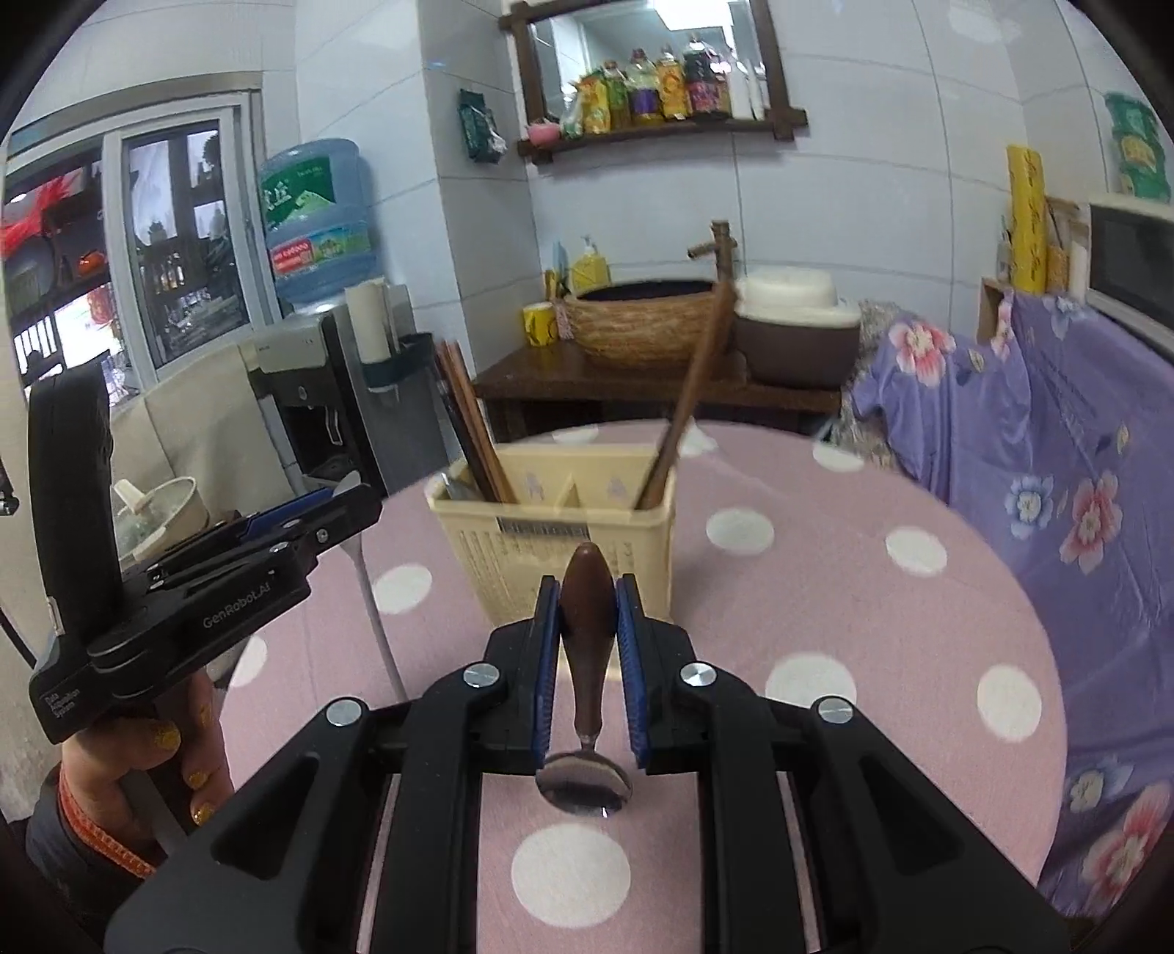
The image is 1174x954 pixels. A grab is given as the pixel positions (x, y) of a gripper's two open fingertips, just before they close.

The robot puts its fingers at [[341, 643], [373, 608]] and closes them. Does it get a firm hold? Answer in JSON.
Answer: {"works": false, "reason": "finger_hits_object"}

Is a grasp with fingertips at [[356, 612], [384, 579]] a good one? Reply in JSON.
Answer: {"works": true}

